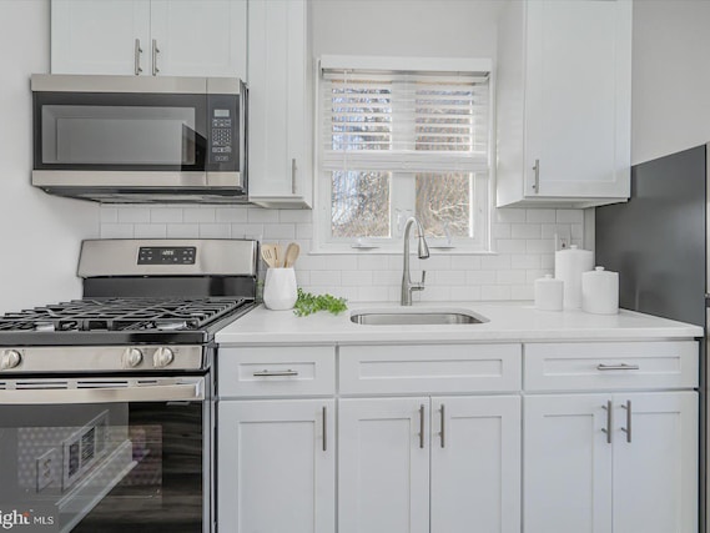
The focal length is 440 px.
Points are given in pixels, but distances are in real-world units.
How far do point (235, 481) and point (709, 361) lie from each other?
1.69 m

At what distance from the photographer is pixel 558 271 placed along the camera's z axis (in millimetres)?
2007

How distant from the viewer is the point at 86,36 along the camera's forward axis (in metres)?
1.82

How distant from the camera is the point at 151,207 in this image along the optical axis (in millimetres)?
2190

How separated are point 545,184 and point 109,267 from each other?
6.64 feet

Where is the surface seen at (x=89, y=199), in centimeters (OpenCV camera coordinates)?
(-124, -31, 209)

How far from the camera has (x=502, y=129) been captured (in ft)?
6.91

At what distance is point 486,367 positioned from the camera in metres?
1.51

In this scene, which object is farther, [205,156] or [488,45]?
[488,45]

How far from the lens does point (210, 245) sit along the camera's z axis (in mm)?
2125

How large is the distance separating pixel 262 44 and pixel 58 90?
815 millimetres

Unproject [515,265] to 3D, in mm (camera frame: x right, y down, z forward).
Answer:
(842, -6, 2244)

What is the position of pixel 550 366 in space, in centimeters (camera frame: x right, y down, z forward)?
(70, 35, 152)

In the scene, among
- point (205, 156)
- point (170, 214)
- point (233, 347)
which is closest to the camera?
point (233, 347)

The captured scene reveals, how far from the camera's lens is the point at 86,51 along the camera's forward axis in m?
1.82

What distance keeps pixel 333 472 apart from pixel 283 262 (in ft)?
3.10

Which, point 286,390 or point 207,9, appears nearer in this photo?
point 286,390

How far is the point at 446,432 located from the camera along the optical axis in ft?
4.91

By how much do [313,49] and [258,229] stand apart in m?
0.94

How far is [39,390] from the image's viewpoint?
1.31 meters

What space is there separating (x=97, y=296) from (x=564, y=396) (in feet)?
6.71

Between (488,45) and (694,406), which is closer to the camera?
(694,406)

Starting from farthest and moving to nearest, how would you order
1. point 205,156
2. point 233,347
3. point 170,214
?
point 170,214 → point 205,156 → point 233,347
